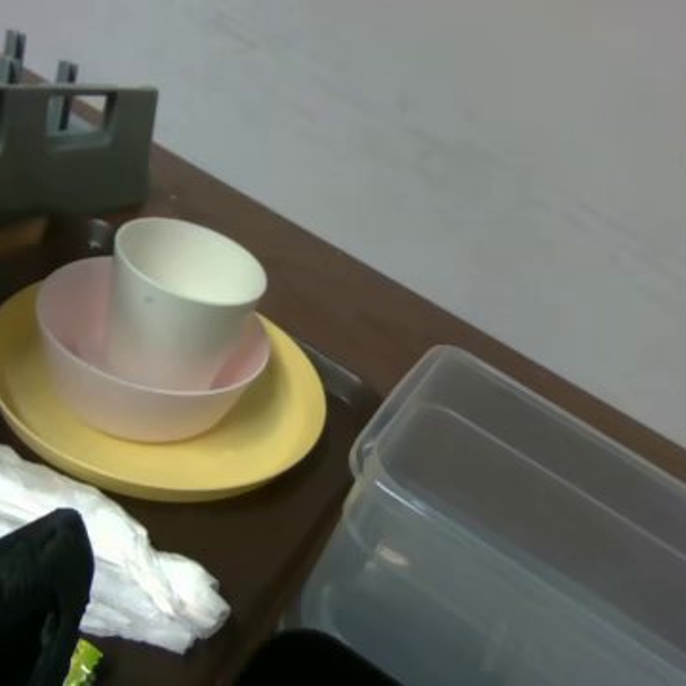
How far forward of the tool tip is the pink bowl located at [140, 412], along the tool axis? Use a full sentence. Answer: Along where the gripper points, the separation between its tips and the pink bowl located at [140, 412] is 0.178 metres.
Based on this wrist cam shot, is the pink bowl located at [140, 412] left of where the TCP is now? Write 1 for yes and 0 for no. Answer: 1
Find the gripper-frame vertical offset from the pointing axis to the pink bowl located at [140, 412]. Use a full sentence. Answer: In the tool frame, the vertical correction needed to align with the pink bowl located at [140, 412] is 0.081 metres down.
